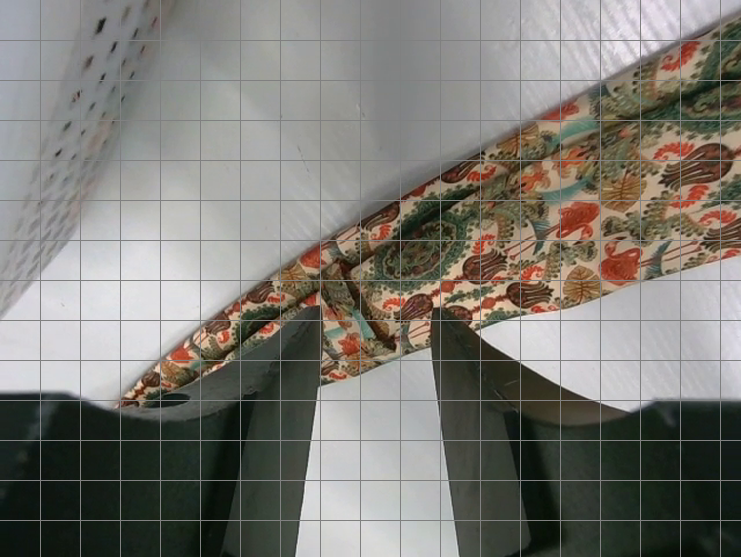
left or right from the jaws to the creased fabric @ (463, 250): right
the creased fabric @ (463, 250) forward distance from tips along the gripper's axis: 4.5cm
